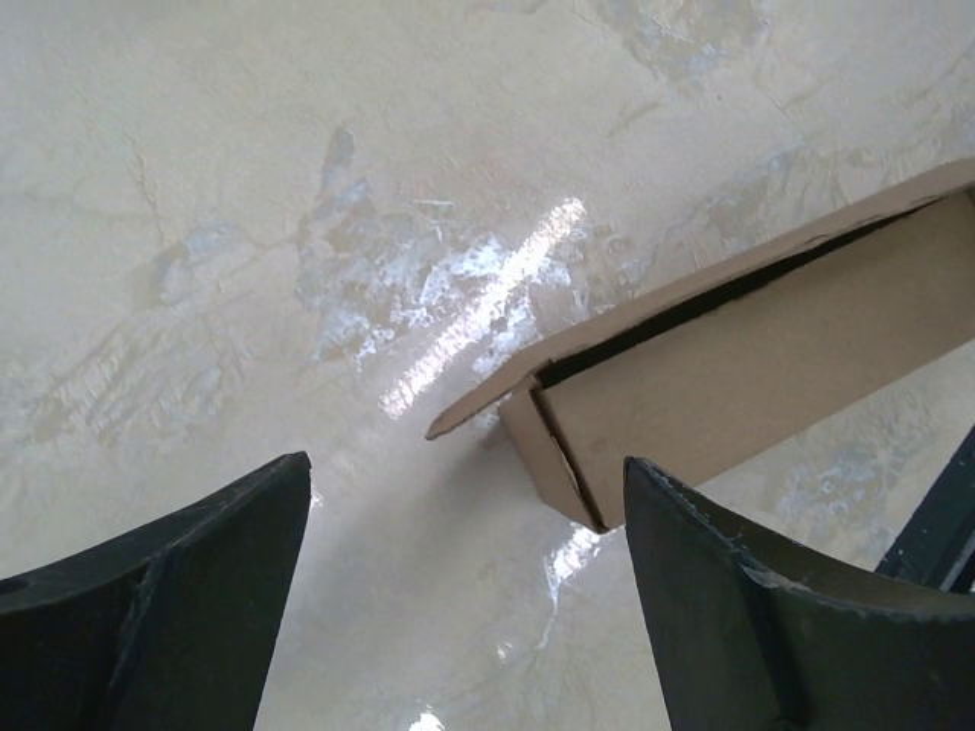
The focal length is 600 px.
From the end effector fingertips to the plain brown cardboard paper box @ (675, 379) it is 8.1 cm.
